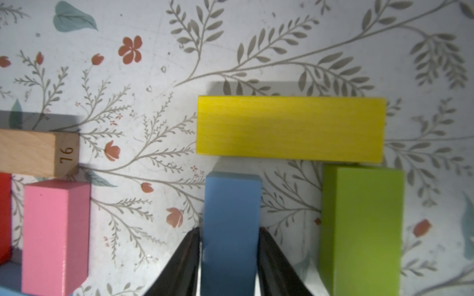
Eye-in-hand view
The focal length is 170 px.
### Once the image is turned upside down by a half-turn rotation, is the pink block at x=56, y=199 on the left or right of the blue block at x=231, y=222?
Right.

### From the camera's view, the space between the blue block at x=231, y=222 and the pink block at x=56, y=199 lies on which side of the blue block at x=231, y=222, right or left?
Left.

